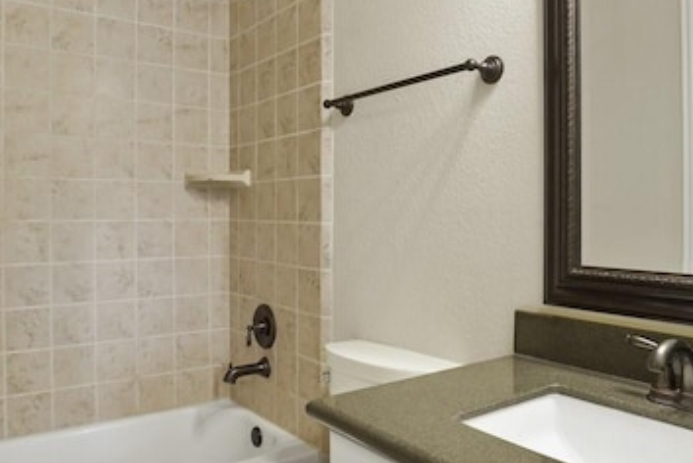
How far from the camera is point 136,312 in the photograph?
230 centimetres

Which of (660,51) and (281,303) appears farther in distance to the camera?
(281,303)

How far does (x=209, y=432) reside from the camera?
2365mm

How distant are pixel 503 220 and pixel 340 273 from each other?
692 mm

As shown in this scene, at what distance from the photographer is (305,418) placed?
2.03m

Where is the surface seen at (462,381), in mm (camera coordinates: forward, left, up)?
(1082, -213, -276)

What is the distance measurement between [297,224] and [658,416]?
53.5 inches

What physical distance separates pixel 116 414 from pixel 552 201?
1.85m

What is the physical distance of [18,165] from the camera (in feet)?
6.78

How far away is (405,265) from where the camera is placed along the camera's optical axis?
1637 mm

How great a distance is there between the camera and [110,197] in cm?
223

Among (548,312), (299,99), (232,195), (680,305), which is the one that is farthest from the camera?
(232,195)

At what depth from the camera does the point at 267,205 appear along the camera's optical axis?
2.23 metres

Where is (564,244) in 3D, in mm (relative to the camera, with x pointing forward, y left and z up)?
(1208, -449, -26)

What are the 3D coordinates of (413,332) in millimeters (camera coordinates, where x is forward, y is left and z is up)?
(1613, -184, -277)

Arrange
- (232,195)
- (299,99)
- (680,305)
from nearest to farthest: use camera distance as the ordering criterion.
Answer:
(680,305), (299,99), (232,195)

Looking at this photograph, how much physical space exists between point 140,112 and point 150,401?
114 centimetres

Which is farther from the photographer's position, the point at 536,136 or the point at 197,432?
the point at 197,432

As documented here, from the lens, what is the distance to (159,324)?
236 cm

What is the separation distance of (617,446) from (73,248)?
1915 mm

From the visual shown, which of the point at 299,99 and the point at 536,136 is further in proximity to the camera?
the point at 299,99

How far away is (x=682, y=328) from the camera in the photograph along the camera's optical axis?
101cm

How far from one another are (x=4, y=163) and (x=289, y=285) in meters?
1.08
